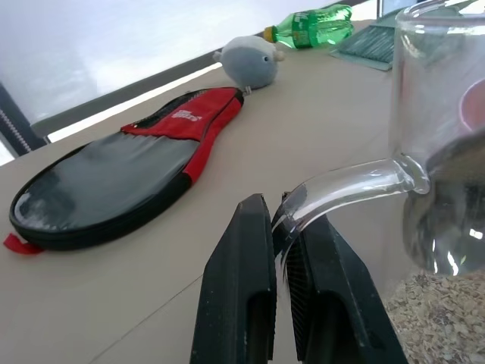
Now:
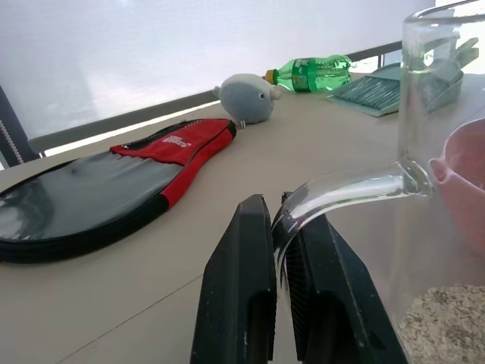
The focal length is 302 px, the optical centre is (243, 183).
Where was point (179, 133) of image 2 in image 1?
[187, 106]
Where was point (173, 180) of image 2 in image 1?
[191, 158]
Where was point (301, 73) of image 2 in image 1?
[302, 29]
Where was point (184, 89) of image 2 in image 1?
[180, 56]
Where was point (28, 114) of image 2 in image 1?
[26, 99]
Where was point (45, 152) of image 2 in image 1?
[49, 136]
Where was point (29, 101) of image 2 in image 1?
[25, 85]
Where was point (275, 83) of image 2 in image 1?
[275, 40]
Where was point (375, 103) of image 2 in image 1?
[382, 56]
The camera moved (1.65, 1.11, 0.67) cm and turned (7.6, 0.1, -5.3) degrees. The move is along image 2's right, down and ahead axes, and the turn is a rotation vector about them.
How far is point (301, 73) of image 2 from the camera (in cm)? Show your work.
Match in image 1: (302, 29)
Lens distortion: small
With the camera's turn undone = (302, 29) rotated by (-7.6, -0.1, 5.3) degrees = (310, 82)
Disparity in x = 310 - 301 = 9 px, too small to triangulate
Depth: about 54.4 cm
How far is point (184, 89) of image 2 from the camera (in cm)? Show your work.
Match in image 1: (180, 56)
Lens distortion: small
With the camera's turn undone = (180, 56) rotated by (-7.6, -0.1, 5.3) degrees = (192, 96)
Disparity in x = 192 - 184 = 8 px, too small to triangulate
Depth: about 71.1 cm
